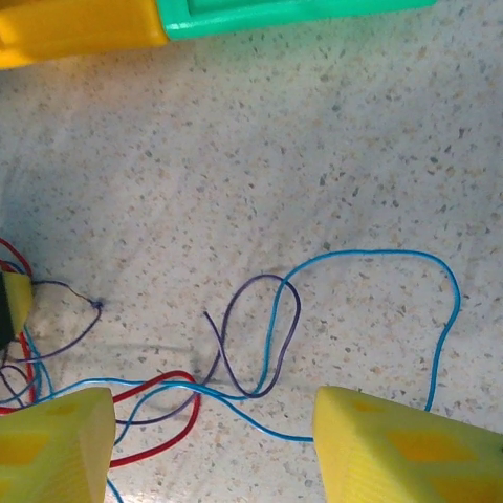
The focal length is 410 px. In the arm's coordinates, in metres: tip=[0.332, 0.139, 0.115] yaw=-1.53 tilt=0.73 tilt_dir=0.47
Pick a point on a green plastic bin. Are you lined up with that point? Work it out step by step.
Green plastic bin: pixel (186, 18)
Spot straight below the gripper: (292, 371)
Error right in the picture ≈ -0.035 m
Error up in the picture ≈ 0.165 m
Picture right, in the arm's axes = (cos(yaw), sin(yaw)) = (cos(-1.53), sin(-1.53)) = (0.041, -0.999)
Picture up, in the arm's axes = (-sin(yaw), cos(yaw)) = (0.999, 0.041)
Move = error right * picture right + error up * picture up = -0.035 * (0.041, -0.999) + 0.165 * (0.999, 0.041) = (0.163, 0.042) m
New position = tip + move = (0.332, 0.139) + (0.163, 0.042) = (0.495, 0.181) m
Length of the move = sqrt(0.163^2 + 0.042^2) = 0.168 m
Lined up (within 0.02 m)? 0.168 >= 0.02, so no
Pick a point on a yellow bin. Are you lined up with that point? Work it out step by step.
Yellow bin: pixel (13, 31)
Spot straight below the gripper: (292, 371)
Error right in the picture ≈ -0.140 m
Error up in the picture ≈ 0.186 m
Picture right, in the arm's axes = (cos(yaw), sin(yaw)) = (cos(-1.53), sin(-1.53)) = (0.041, -0.999)
Picture up, in the arm's axes = (-sin(yaw), cos(yaw)) = (0.999, 0.041)
Move = error right * picture right + error up * picture up = -0.140 * (0.041, -0.999) + 0.186 * (0.999, 0.041) = (0.180, 0.147) m
New position = tip + move = (0.332, 0.139) + (0.180, 0.147) = (0.512, 0.286) m
Length of the move = sqrt(0.180^2 + 0.147^2) = 0.232 m
Lined up (within 0.02 m)? 0.232 >= 0.02, so no
